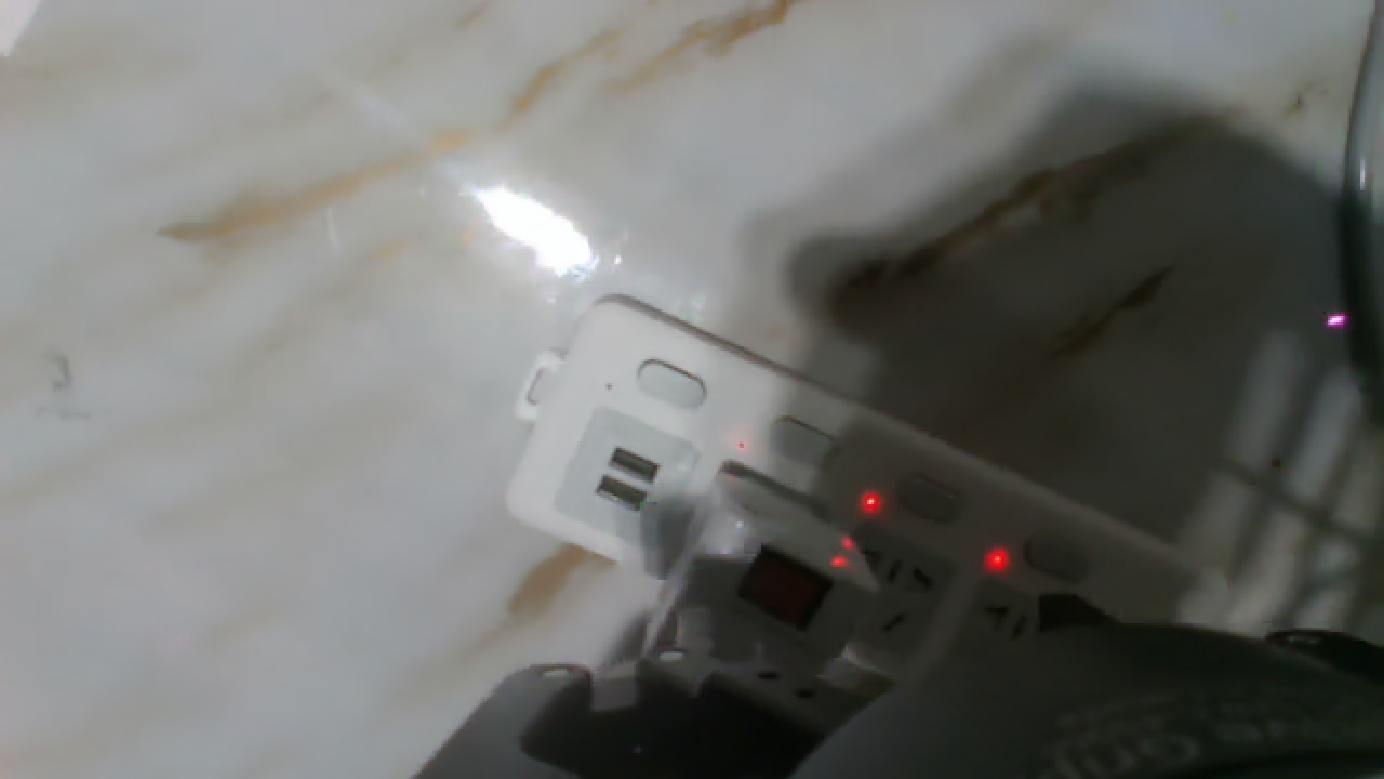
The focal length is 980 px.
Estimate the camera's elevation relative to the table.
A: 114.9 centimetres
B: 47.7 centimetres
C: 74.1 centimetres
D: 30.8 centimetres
D
